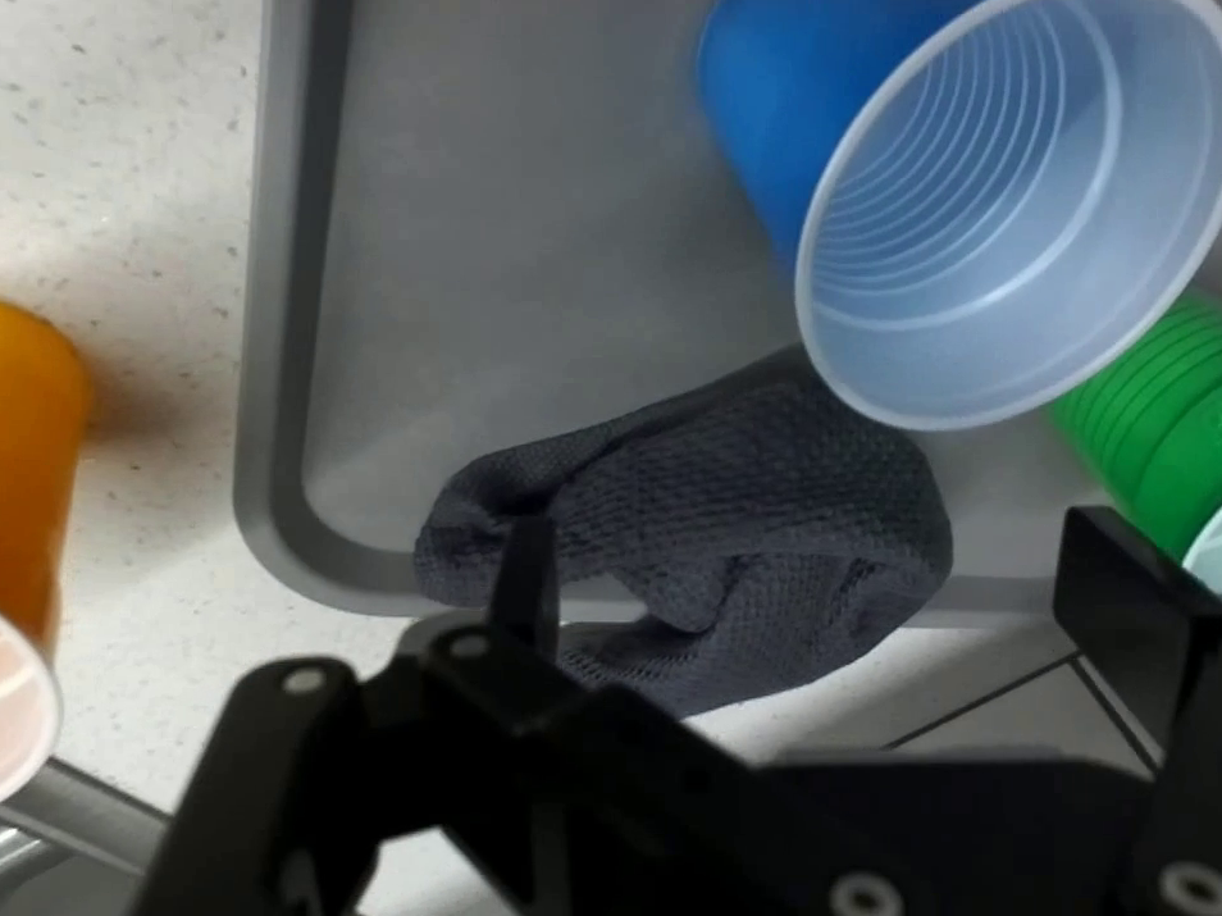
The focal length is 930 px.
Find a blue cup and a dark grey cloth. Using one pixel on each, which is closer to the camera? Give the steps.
Blue cup: pixel (985, 142), depth ≈ 23.1 cm
Dark grey cloth: pixel (741, 497), depth ≈ 29.4 cm
Comparison: 23.1 < 29.4
Answer: blue cup
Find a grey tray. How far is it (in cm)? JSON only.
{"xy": [513, 270], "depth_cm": 29.0}
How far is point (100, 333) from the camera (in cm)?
27.4
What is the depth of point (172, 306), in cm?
27.4
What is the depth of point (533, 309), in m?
0.300
